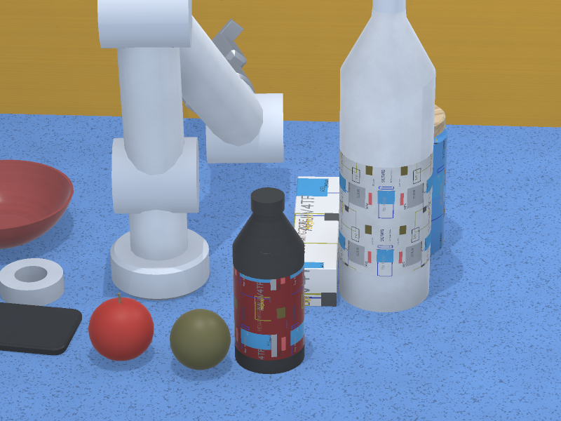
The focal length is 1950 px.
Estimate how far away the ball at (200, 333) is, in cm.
175.8
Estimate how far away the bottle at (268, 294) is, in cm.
181.4
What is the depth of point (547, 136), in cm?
219.8
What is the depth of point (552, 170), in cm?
212.4
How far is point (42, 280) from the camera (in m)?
1.886
